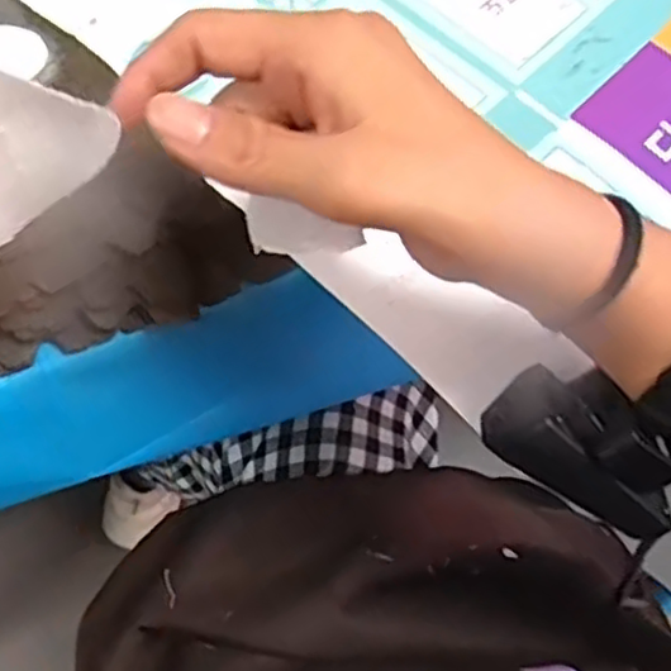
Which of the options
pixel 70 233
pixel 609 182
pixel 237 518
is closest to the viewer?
pixel 70 233

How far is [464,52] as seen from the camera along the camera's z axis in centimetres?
41.9

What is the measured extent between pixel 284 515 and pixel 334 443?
0.169 ft

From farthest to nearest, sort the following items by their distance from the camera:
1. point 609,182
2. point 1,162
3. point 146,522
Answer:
point 146,522 > point 609,182 > point 1,162

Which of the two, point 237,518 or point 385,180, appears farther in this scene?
point 237,518

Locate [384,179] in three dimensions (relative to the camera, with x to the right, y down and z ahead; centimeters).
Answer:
(1.3, -4.3, 22.4)

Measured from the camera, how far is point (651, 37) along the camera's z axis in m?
0.44

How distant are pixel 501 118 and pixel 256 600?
289 mm

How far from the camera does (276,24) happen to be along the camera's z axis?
23.4 centimetres

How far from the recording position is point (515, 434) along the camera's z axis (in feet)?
0.97

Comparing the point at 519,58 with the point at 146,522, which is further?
the point at 146,522

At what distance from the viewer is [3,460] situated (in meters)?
0.33

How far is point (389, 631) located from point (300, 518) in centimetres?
7.7

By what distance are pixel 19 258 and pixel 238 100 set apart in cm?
10.8

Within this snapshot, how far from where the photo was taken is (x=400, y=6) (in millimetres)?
427

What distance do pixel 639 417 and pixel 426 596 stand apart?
23.6 cm

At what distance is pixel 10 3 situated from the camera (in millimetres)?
308

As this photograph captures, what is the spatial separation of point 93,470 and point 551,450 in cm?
19.6

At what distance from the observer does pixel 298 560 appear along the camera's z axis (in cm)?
46.1

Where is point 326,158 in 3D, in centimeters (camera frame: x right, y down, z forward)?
(-0.3, -4.8, 22.0)

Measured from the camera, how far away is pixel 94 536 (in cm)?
105.7

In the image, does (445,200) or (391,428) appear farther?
(391,428)

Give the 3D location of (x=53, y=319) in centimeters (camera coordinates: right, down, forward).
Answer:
(-11.0, -0.6, 30.4)
